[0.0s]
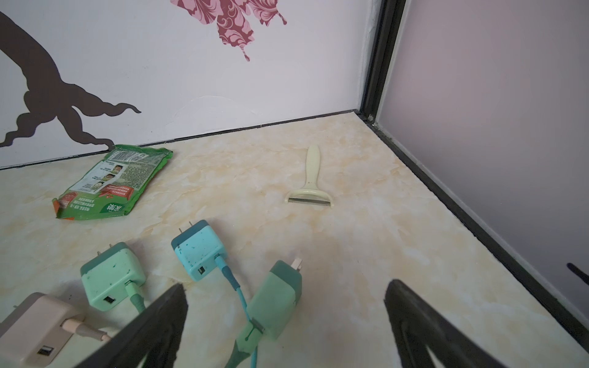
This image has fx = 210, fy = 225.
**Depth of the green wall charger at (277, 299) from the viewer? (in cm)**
Its depth is about 16.2 cm.

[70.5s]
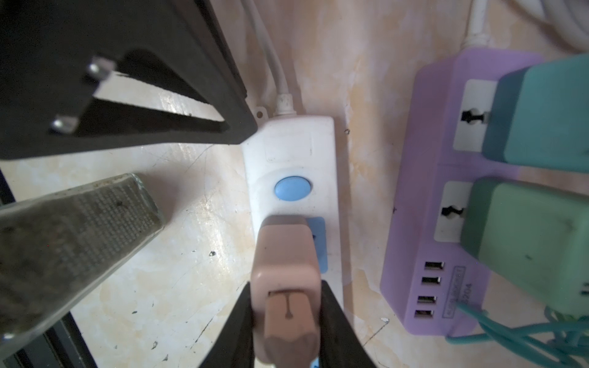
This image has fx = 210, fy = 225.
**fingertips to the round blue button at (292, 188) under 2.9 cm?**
No.

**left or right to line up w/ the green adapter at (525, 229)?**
The green adapter at (525, 229)? right.

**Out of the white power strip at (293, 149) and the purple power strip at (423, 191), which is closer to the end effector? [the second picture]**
the white power strip

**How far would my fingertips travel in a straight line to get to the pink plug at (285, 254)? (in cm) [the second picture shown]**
Around 2.7 cm, I'd say.

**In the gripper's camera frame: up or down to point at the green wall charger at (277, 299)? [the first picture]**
In the picture, down.

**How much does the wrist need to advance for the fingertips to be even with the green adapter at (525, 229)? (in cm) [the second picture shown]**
The green adapter at (525, 229) is 0.5 cm ahead.

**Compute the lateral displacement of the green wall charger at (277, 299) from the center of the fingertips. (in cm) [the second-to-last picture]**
0.6 cm to the left, more or less.

